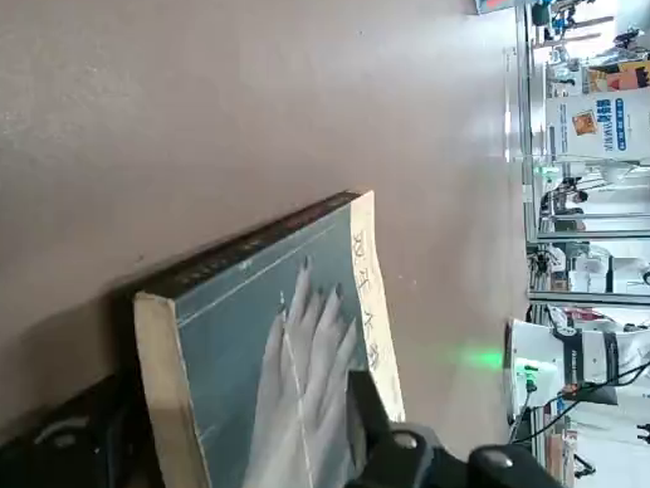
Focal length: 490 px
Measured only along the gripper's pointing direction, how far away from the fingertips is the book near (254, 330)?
1.0 centimeters
